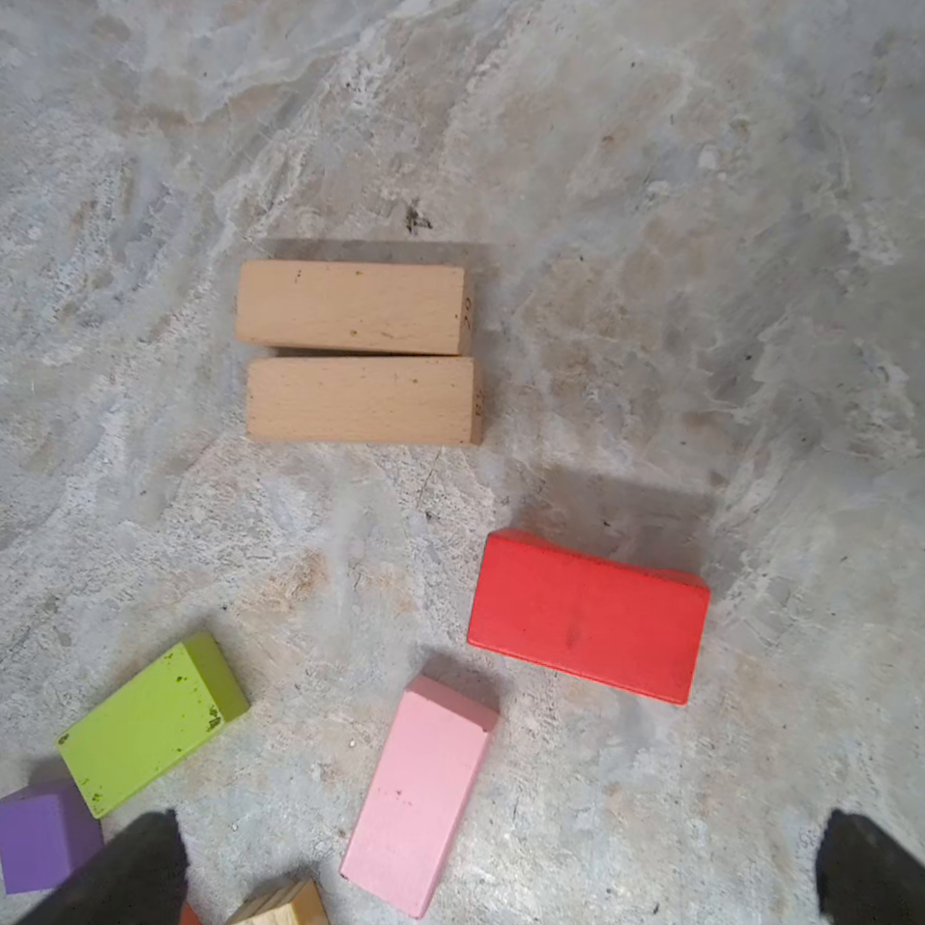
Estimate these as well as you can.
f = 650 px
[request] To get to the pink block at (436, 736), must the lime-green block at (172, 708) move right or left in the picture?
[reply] right
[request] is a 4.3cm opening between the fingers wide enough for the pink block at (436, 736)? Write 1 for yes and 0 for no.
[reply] 1
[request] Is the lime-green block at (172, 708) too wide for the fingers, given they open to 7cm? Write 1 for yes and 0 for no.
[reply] 0
